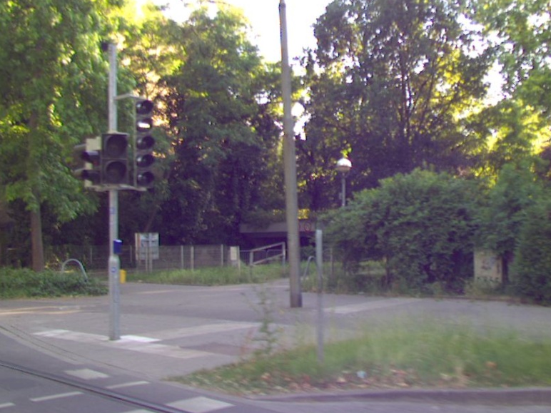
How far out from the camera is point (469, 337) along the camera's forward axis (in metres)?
7.20

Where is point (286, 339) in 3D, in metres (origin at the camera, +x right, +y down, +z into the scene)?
(0.15, 1.70, 9.25)

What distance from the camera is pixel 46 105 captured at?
21.1 m

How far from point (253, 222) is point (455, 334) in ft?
111

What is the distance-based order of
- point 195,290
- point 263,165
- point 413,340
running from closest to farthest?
point 413,340 < point 195,290 < point 263,165

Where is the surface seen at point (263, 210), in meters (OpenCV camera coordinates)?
(-0.66, 0.22, 43.68)

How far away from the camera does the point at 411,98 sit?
36.8m

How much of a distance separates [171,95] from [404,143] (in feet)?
38.6

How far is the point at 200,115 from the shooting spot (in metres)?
32.1

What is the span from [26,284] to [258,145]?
1693cm

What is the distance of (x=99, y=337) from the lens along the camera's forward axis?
11.2 meters

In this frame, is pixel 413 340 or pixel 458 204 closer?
pixel 413 340

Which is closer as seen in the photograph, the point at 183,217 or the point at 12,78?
the point at 12,78

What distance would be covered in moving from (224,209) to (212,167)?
14.5 ft

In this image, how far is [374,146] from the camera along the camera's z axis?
34.0m

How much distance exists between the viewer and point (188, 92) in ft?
112

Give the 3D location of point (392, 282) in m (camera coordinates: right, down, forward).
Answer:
(3.19, 1.99, 19.06)

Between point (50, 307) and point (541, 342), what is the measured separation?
12197 millimetres

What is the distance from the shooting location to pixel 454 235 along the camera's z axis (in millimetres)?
17439

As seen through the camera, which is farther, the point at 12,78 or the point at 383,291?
the point at 12,78

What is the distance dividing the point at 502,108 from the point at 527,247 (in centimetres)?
3190

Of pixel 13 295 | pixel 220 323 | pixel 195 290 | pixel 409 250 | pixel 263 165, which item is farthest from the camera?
pixel 263 165

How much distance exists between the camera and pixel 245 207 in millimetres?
41999
